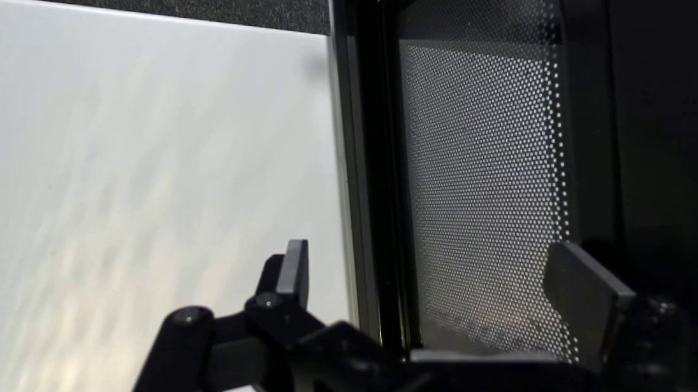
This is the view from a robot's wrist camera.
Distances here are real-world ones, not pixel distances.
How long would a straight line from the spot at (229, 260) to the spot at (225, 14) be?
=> Around 1.094 meters.
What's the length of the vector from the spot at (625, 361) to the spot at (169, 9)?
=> Around 1.309 meters.
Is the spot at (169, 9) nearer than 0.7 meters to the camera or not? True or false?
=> False.
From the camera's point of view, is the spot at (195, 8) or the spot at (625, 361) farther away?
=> The spot at (195, 8).
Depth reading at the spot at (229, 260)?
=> Around 0.311 meters.
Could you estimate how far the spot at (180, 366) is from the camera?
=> Around 0.089 meters.
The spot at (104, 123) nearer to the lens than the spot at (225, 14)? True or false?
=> True.
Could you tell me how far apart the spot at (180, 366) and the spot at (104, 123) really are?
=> Around 0.243 meters.
